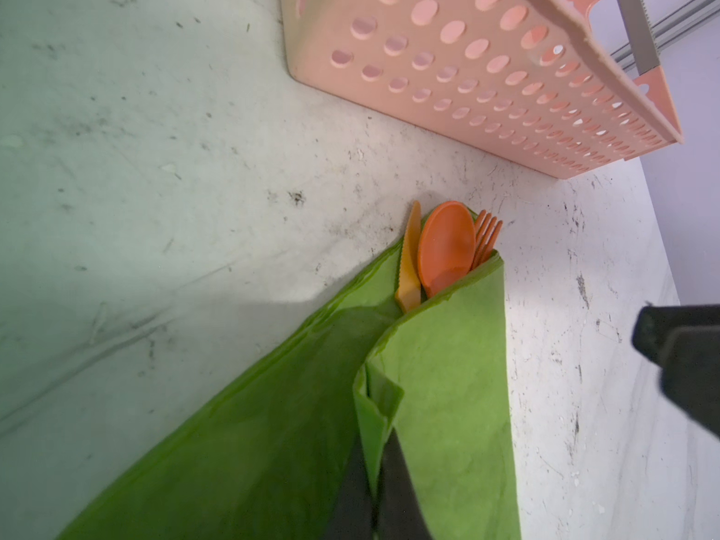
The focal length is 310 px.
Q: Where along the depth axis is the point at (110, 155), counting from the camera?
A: About 9.7 cm
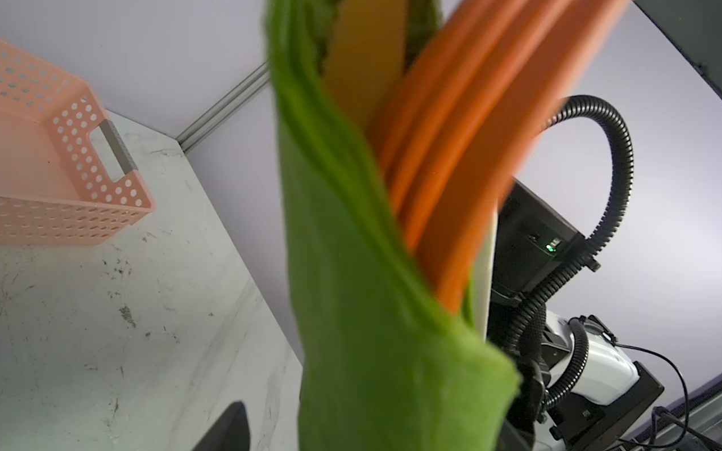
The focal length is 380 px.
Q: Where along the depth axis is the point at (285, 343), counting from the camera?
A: About 77.8 cm
